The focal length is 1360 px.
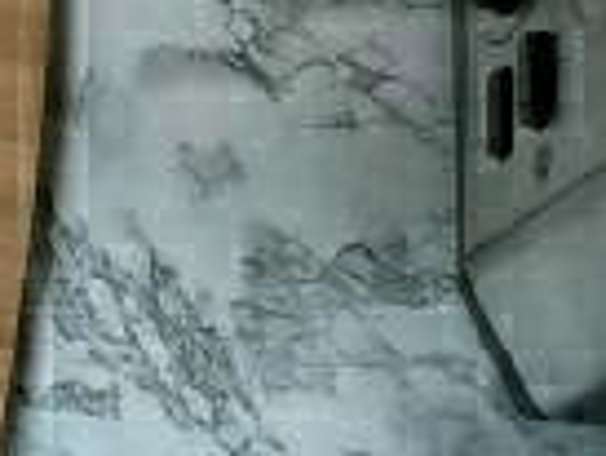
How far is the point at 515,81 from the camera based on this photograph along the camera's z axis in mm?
226

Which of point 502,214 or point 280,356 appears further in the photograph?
point 280,356

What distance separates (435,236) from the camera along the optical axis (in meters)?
0.275

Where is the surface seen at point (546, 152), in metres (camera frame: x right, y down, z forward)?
(0.038, -0.012, 0.213)

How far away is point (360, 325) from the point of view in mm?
267

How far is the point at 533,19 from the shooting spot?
224 millimetres

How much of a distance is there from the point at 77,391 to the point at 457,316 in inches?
2.98

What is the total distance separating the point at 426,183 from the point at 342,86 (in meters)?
0.026

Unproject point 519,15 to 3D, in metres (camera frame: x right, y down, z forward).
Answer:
(0.037, -0.036, 0.230)

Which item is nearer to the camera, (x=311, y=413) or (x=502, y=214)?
(x=502, y=214)

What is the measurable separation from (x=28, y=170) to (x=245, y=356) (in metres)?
0.054

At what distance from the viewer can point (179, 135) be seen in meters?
0.269

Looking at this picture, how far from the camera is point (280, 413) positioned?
259 millimetres

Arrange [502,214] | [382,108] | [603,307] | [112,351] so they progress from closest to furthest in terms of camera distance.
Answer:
[603,307]
[502,214]
[112,351]
[382,108]

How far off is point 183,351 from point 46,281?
0.029 metres

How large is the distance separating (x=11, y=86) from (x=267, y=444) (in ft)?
0.267

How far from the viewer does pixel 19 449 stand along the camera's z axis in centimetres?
24.6

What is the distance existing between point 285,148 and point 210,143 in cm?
1.5

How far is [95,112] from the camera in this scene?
0.873 ft

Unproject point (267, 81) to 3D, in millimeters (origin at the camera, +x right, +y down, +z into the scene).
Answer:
(-7, -30, 276)

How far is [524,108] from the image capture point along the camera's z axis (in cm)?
22.1

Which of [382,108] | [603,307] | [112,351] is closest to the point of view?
[603,307]

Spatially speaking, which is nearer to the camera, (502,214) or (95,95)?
(502,214)
